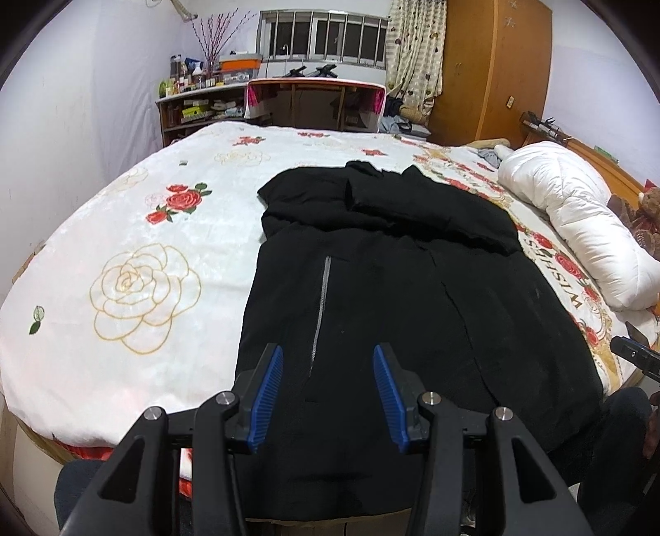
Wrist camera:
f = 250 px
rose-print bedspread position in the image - (136, 231)
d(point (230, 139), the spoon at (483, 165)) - No spoon in this image
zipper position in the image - (322, 305)
